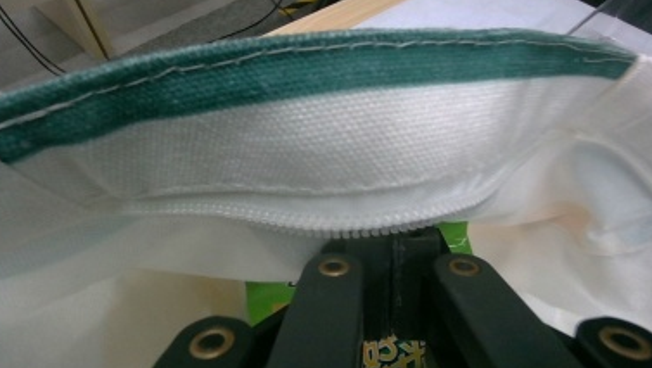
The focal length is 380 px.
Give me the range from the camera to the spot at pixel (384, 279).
The depth is 8.1 cm.
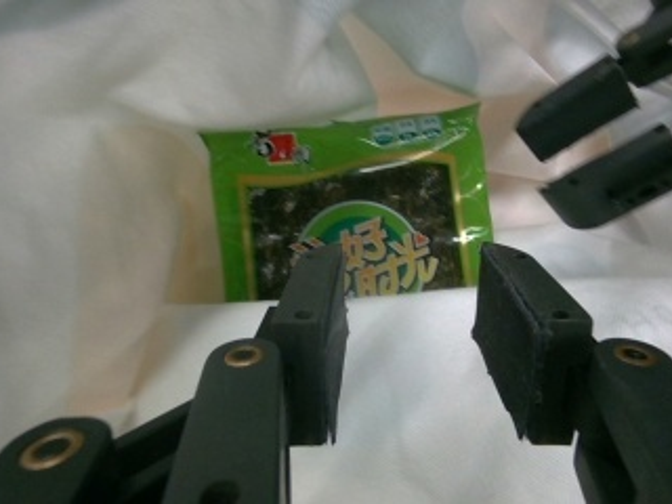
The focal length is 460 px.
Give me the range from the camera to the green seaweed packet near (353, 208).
The depth is 17.9 cm.
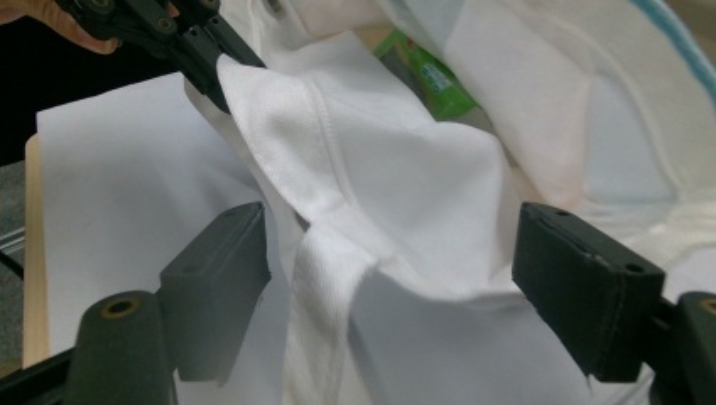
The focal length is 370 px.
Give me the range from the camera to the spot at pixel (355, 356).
The depth is 21.1 cm.
